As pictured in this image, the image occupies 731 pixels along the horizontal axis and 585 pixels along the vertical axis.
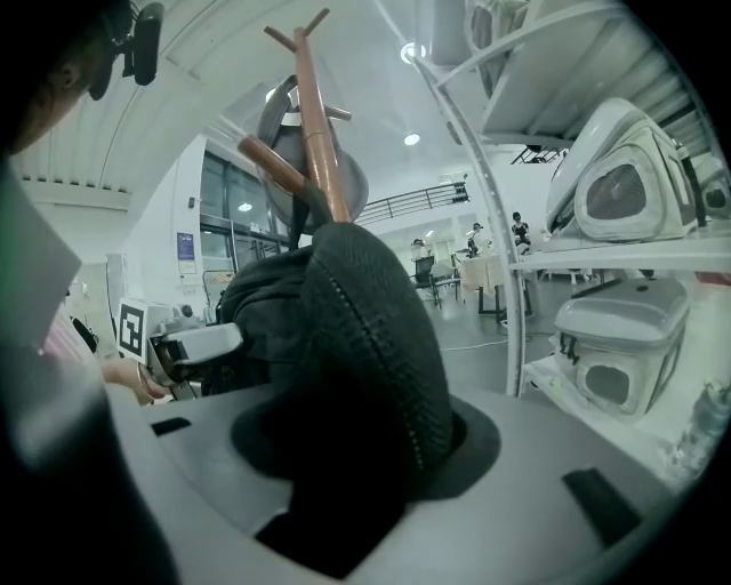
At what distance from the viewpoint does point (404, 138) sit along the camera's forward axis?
156.54 inches

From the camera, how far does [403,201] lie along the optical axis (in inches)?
209.19

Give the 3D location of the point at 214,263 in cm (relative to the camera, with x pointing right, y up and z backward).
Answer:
(-293.0, 50.7, -270.5)

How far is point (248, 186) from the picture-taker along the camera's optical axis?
3.778m

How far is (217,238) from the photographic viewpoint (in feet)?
9.613

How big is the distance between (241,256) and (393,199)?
190.34 inches

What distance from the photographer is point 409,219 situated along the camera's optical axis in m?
5.289

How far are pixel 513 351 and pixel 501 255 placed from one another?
29.8 centimetres

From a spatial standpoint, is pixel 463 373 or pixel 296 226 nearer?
pixel 296 226

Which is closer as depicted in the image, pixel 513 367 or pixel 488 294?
pixel 513 367

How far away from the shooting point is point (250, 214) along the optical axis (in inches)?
151.41

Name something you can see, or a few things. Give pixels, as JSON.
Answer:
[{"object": "bag", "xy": [366, 343]}, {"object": "rack", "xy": [320, 126]}]

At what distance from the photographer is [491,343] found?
4.366 ft

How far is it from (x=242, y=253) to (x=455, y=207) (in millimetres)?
6149

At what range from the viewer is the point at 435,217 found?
16.605 ft

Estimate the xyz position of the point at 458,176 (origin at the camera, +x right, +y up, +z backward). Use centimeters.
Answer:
(314.3, 378.6, -474.9)

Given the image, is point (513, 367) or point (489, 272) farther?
point (489, 272)

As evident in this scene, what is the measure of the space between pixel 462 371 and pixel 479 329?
2.571ft
